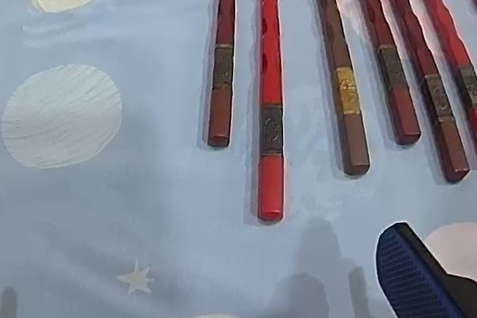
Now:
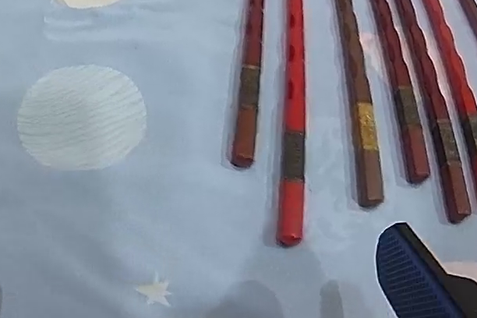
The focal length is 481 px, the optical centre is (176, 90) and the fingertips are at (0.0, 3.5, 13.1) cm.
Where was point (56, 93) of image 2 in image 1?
[37, 97]
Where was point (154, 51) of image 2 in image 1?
[129, 44]
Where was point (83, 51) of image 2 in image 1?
[60, 53]
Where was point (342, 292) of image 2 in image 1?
[331, 266]
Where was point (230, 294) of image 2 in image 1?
[212, 276]
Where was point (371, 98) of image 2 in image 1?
[351, 62]
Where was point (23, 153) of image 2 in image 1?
[8, 158]
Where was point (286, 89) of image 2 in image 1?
[261, 64]
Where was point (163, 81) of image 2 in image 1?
[138, 72]
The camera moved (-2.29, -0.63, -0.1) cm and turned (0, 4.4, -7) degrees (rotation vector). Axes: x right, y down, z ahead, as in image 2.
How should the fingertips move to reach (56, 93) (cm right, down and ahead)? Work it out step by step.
Match in image 1: (37, 97)
Lens distortion: small
Corrected for the turn = (37, 97) rotated by (0, -4.4, 7) degrees = (-4, 77)
Shift in x = -4 − 56 = -60 px
Pixels from centre = -4 − 176 = -180 px
Depth = (focal length × move right − pixels from centre × move ahead) / shift = (481 × (-2.29) − (-180) × (-0.1)) / (-60) = (-1101.49 − 18) / (-60) = -1119.49 / (-60) = 18.7 cm
Right of the camera = (x − centre x) × depth / focal length = (56 − 176) × 18.7 / 481 = -4.7 cm
Down from the camera = (y − centre y) × depth / focal length = (93 − 90) × 18.7 / 481 = 0.1 cm
Offset = (right, down, depth) − fingertips = (-4.7, 0.1, 18.7) − (0.0, 3.5, 13.1) = (-4.7, -3.4, 5.6) cm
Between the fingers? no
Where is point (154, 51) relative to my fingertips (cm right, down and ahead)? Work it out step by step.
Match in image 1: (129, 44)
Lens distortion: small
Corrected for the turn = (129, 44) rotated by (0, -4.4, 7) degrees = (97, 36)
Shift in x = 97 − 154 = -57 px
Pixels from centre = 97 − 176 = -79 px
Depth = (focal length × move right − pixels from centre × move ahead) / shift = (481 × (-2.29) − (-79) × (-0.1)) / (-57) = (-1101.49 − 7.9) / (-57) = -1109.39 / (-57) = 19.5 cm
Right of the camera = (x − centre x) × depth / focal length = (154 − 176) × 19.5 / 481 = -0.9 cm
Down from the camera = (y − centre y) × depth / focal length = (51 − 90) × 19.5 / 481 = -1.6 cm
Offset = (right, down, depth) − fingertips = (-0.9, -1.6, 19.5) − (0.0, 3.5, 13.1) = (-0.9, -5.1, 6.4) cm
Between the fingers? no
